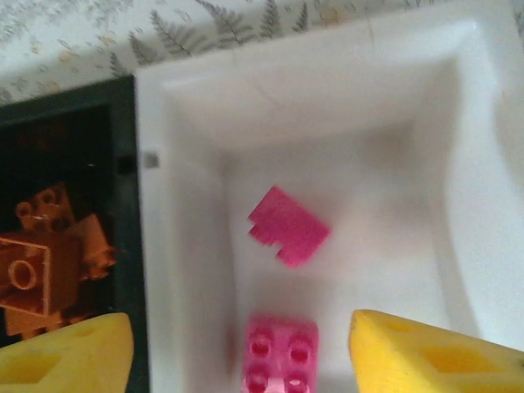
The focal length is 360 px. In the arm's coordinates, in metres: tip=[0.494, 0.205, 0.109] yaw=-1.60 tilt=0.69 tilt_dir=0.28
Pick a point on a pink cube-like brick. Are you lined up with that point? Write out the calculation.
Pink cube-like brick: at (281, 348)
Going straight down, the gripper lands at: (282, 301)
Error right in the picture ≈ 0.002 m
Error up in the picture ≈ -0.016 m
Picture right, in the arm's axes = (cos(yaw), sin(yaw)) = (cos(-1.60), sin(-1.60)) = (-0.029, -1.000)
Picture up, in the arm's axes = (-sin(yaw), cos(yaw)) = (1.000, -0.029)
Move = error right · picture right + error up · picture up = 0.002 · (-0.029, -1.000) + (-0.016) · (1.000, -0.029) = (-0.016, -0.002) m
Target = tip + move = (0.494, 0.205) + (-0.016, -0.002) = (0.478, 0.203) m
Distance to move = √((-0.016)² + (-0.002)²) = 0.016 m
Lined up (within 0.02 m)? 0.016 < 0.02, so yes
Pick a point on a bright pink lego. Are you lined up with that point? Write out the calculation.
Bright pink lego: at (281, 221)
Going straight down, the gripper lands at: (282, 301)
Error right in the picture ≈ 0.005 m
Error up in the picture ≈ 0.036 m
Picture right, in the arm's axes = (cos(yaw), sin(yaw)) = (cos(-1.60), sin(-1.60)) = (-0.029, -1.000)
Picture up, in the arm's axes = (-sin(yaw), cos(yaw)) = (1.000, -0.029)
Move = error right · picture right + error up · picture up = 0.005 · (-0.029, -1.000) + 0.036 · (1.000, -0.029) = (0.036, -0.006) m
Target = tip + move = (0.494, 0.205) + (0.036, -0.006) = (0.530, 0.199) m
Distance to move = √(0.036² + (-0.006)²) = 0.036 m
Lined up (within 0.02 m)? 0.036 ≥ 0.02, so no
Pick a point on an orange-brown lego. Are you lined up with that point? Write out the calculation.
Orange-brown lego: at (33, 267)
Going straight down, the gripper lands at: (282, 301)
Error right in the picture ≈ -0.102 m
Error up in the picture ≈ 0.019 m
Picture right, in the arm's axes = (cos(yaw), sin(yaw)) = (cos(-1.60), sin(-1.60)) = (-0.029, -1.000)
Picture up, in the arm's axes = (-sin(yaw), cos(yaw)) = (1.000, -0.029)
Move = error right · picture right + error up · picture up = -0.102 · (-0.029, -1.000) + 0.019 · (1.000, -0.029) = (0.022, 0.101) m
Target = tip + move = (0.494, 0.205) + (0.022, 0.101) = (0.516, 0.306) m
Distance to move = √(0.022² + 0.101²) = 0.103 m
Lined up (within 0.02 m)? 0.103 ≥ 0.02, so no
